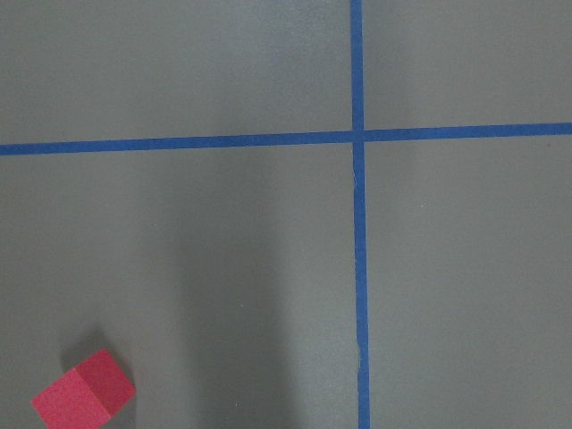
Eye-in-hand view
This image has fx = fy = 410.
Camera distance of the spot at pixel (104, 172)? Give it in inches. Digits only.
14.9
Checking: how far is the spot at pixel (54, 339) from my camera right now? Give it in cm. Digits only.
38.4
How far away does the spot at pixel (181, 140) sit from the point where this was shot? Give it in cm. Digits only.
37.4
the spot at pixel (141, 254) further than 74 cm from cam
no
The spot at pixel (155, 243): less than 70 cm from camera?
yes
